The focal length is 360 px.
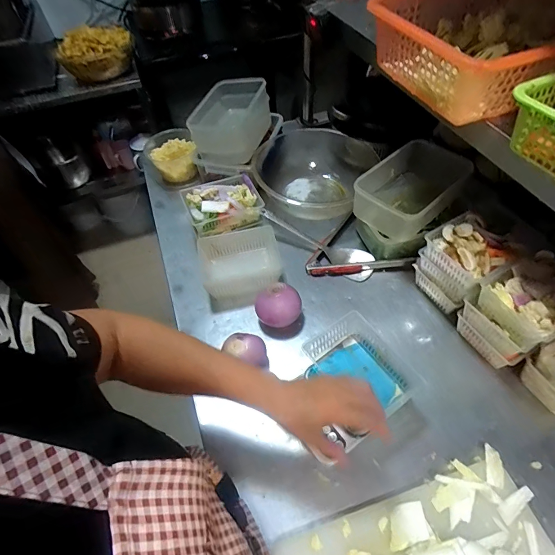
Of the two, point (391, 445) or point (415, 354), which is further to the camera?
point (415, 354)

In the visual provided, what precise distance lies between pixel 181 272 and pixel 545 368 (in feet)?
2.326

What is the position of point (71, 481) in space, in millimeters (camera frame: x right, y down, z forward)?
(-119, 118, 207)

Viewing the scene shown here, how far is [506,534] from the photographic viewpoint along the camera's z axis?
461 mm

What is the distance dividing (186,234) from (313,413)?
56.4 cm

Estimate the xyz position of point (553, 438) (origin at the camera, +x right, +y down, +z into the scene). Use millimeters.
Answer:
(425, 247, 551)

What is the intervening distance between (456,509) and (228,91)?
1.020 m

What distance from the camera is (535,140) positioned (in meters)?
0.414

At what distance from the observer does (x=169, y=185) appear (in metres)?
1.018

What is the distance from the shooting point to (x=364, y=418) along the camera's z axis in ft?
1.345

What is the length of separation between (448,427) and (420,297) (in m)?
0.246

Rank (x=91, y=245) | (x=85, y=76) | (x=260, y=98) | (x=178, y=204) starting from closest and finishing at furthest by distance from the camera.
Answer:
(x=260, y=98) → (x=178, y=204) → (x=85, y=76) → (x=91, y=245)

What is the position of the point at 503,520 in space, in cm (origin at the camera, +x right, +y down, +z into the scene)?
(29.7, 31.9, 46.9)

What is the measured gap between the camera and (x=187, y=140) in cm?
102.9

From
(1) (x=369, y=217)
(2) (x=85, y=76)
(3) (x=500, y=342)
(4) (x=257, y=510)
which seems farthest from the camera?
(2) (x=85, y=76)

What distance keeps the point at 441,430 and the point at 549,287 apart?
27.0cm

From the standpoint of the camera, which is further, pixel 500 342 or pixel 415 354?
pixel 415 354

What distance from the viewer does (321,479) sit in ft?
1.722

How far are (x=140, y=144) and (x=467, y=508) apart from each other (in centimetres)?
172.2

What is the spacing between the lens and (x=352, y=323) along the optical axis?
0.597 metres

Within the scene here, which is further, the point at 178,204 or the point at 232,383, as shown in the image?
the point at 178,204

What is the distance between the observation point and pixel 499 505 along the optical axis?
0.479 meters

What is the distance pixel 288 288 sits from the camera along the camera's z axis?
0.664 m
